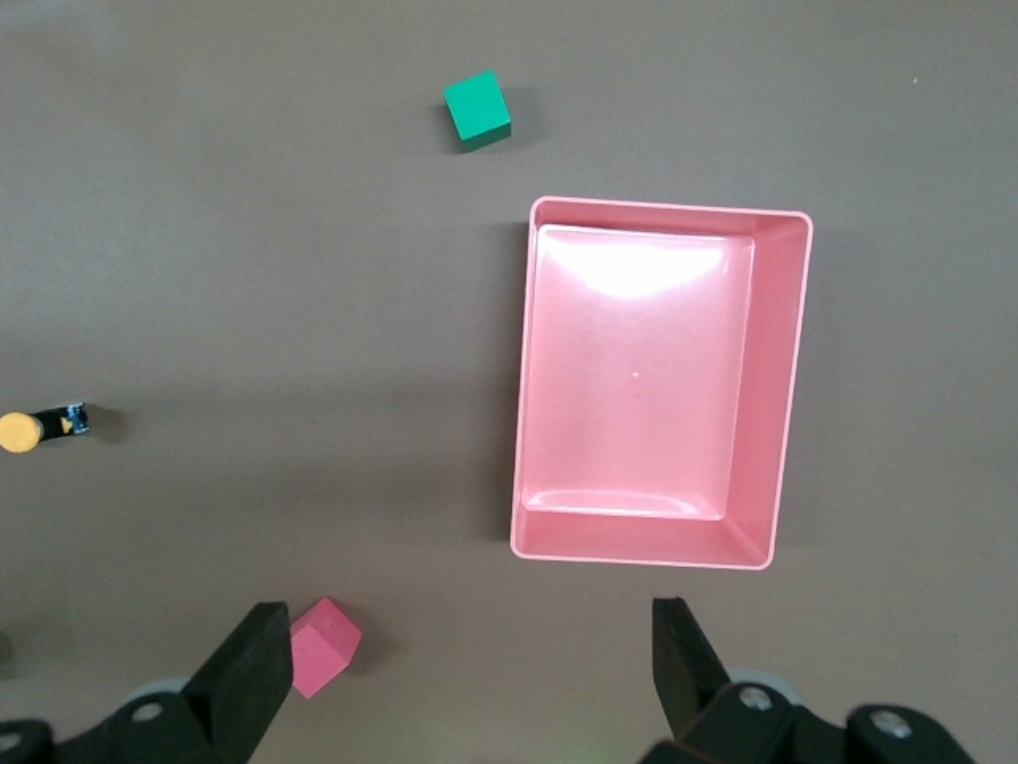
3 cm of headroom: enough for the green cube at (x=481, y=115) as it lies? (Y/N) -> N.
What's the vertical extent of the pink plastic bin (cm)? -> 8.6 cm.
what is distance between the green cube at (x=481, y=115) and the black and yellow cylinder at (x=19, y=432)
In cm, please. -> 51.7 cm.
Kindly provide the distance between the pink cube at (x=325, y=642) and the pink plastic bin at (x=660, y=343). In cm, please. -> 46.1 cm.
